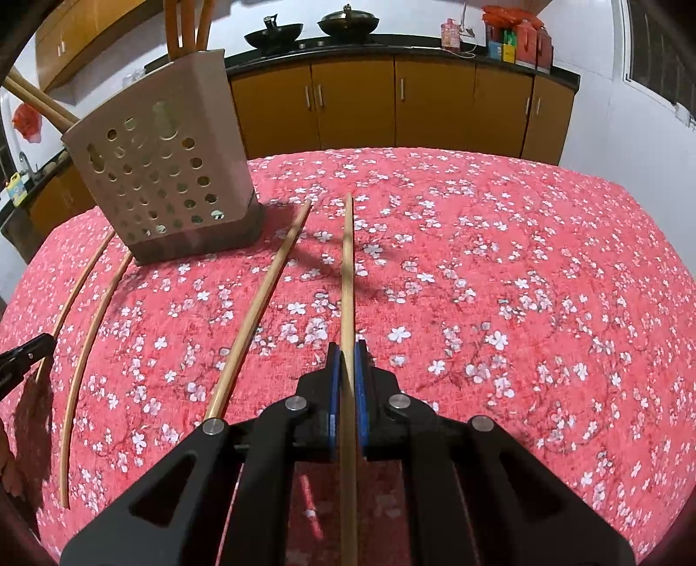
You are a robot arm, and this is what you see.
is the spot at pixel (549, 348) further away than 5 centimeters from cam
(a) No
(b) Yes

b

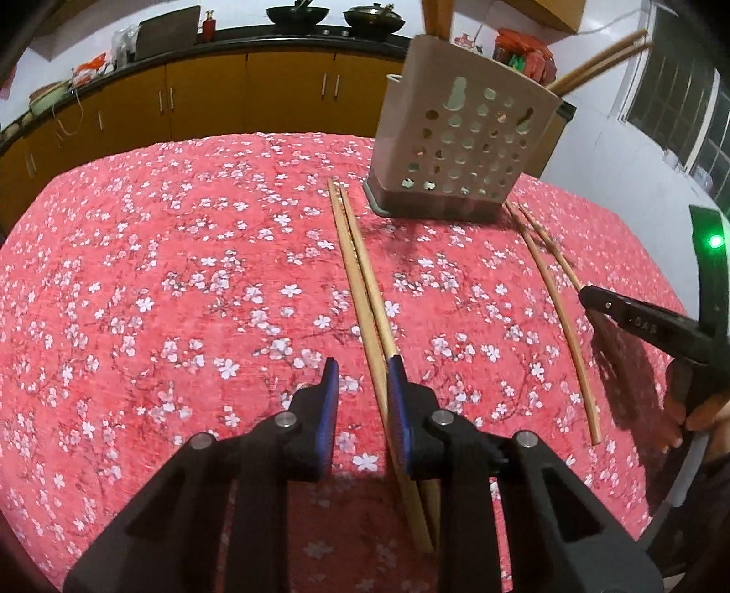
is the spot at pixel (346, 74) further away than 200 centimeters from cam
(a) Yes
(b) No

b

